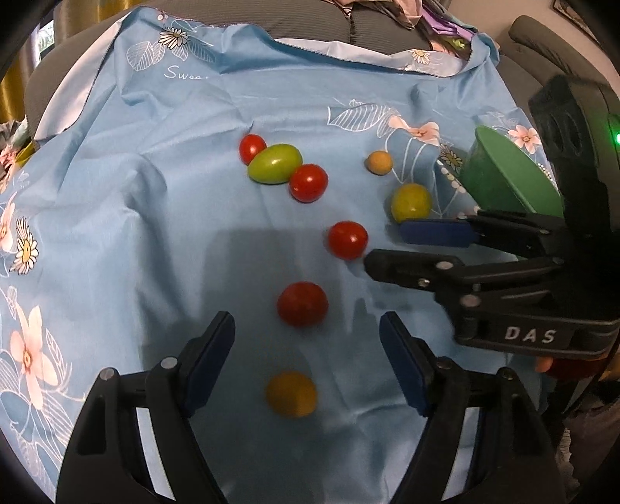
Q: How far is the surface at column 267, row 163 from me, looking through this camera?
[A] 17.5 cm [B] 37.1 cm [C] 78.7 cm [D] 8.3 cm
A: A
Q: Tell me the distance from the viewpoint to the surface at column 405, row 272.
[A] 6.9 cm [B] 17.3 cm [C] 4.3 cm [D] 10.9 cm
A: D
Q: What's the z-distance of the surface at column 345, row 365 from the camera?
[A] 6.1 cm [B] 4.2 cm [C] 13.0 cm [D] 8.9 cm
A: C
